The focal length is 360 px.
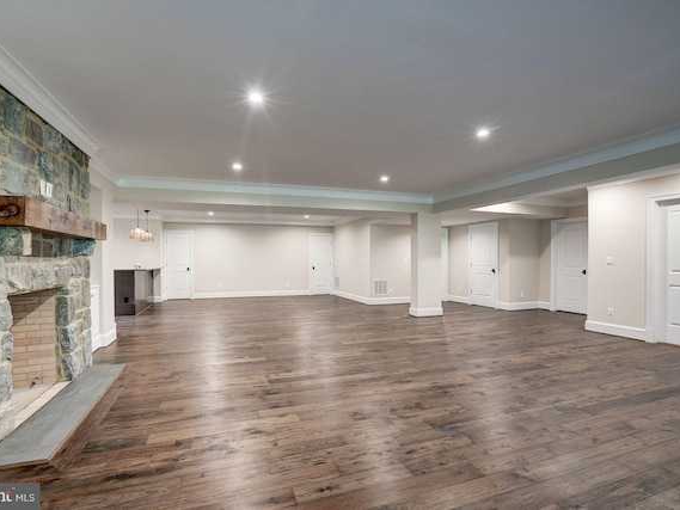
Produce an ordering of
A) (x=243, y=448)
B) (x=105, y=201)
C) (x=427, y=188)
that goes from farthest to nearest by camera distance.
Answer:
1. (x=427, y=188)
2. (x=105, y=201)
3. (x=243, y=448)

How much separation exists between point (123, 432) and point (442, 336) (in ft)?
14.1

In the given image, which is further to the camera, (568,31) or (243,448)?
(243,448)

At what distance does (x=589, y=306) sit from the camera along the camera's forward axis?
232 inches

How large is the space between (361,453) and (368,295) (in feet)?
22.8

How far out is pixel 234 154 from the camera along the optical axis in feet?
13.7

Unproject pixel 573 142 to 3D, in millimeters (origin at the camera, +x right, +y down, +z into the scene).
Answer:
(2485, -1199, 3797)

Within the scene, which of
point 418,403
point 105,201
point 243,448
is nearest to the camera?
point 243,448

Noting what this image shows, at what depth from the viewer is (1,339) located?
2.30 metres

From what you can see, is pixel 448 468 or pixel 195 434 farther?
pixel 195 434

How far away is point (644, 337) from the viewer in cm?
513

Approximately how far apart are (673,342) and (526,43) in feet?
17.0

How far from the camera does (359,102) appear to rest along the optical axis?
280 centimetres

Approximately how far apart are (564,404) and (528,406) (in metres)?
0.32

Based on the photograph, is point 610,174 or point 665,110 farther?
point 610,174

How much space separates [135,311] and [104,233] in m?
4.18

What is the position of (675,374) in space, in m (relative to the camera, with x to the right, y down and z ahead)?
(3.50, 1.25, 3.72)

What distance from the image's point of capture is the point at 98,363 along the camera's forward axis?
4010 millimetres

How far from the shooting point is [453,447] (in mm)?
2293

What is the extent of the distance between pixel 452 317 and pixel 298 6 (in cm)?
647

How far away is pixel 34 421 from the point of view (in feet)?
8.47

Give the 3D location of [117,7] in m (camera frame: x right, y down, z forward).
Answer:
(-1.09, -1.21, 1.74)

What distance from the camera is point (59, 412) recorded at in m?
2.71
